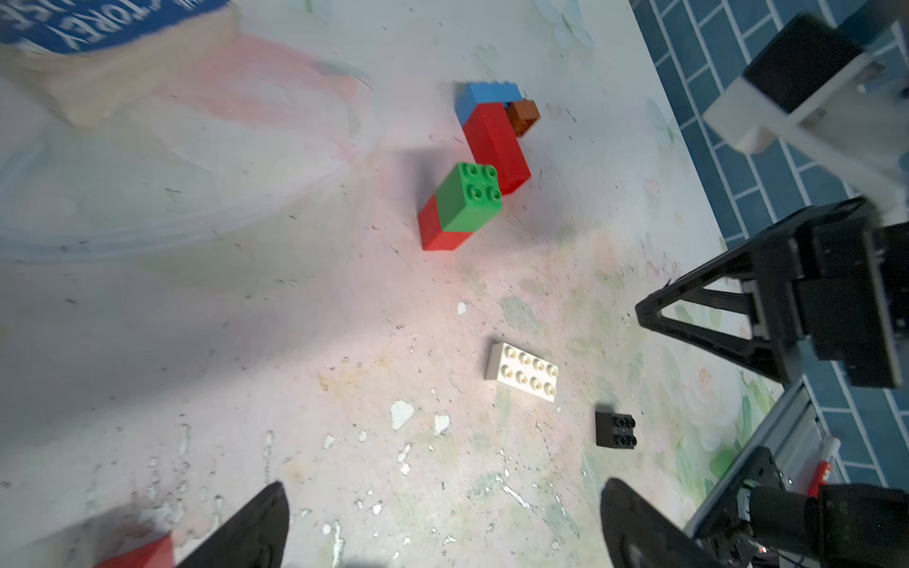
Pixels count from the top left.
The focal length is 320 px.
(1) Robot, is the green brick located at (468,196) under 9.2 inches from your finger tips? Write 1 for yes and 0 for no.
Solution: 1
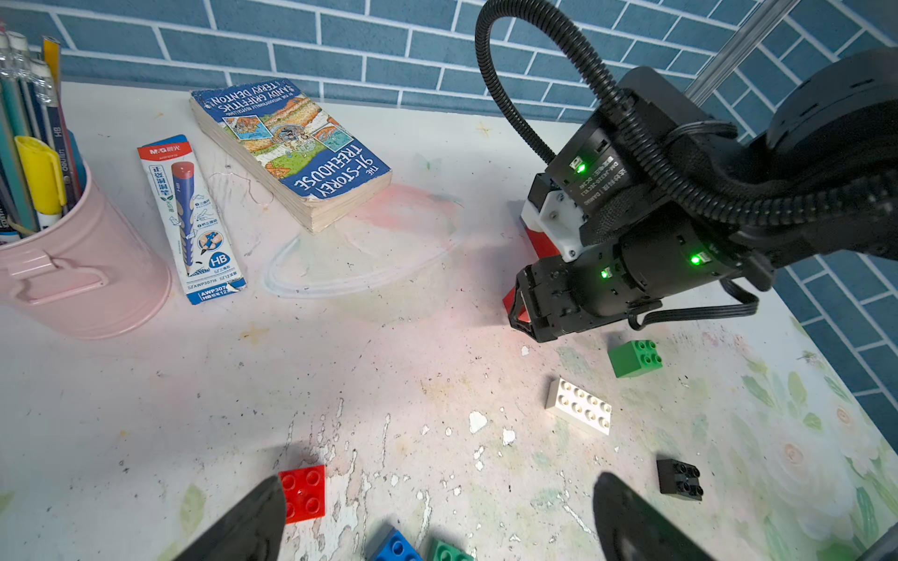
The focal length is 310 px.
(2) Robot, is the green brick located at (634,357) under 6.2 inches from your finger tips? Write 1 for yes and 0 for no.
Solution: 0
